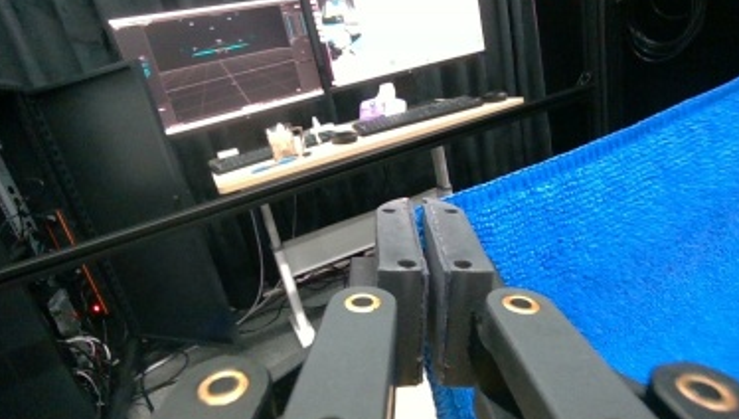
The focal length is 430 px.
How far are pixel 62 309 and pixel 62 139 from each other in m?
0.592

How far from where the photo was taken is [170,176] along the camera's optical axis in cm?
131.8

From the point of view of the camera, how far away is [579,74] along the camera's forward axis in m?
1.358

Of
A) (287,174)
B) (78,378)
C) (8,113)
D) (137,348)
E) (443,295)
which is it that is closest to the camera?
(443,295)

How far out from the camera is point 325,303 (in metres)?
1.888

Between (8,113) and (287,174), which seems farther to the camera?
(8,113)

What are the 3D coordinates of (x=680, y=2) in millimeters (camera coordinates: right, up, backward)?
(865, 574, -1177)

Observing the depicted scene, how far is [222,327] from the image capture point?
1.492 metres

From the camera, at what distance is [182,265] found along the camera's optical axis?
147.1 centimetres

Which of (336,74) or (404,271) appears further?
(336,74)

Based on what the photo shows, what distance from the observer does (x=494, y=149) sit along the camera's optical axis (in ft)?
7.874

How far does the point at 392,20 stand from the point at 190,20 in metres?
0.687

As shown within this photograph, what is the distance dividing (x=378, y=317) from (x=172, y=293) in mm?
1680

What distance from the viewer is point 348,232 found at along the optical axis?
5.632 feet

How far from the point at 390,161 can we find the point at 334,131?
1.444 feet

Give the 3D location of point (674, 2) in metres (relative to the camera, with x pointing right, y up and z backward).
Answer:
(0.857, 0.580, -1.189)

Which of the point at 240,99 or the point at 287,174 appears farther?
the point at 240,99

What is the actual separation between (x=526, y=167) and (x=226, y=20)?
1.824m

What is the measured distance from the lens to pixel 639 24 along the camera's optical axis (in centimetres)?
128.3

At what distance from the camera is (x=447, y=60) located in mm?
1646

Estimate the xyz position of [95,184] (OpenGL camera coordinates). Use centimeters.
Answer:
(-96.4, 8.7, -151.1)

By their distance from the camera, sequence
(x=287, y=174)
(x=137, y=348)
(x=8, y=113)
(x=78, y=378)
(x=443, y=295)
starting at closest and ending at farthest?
(x=443, y=295)
(x=287, y=174)
(x=78, y=378)
(x=8, y=113)
(x=137, y=348)

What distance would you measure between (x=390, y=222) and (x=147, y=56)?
143.1 cm
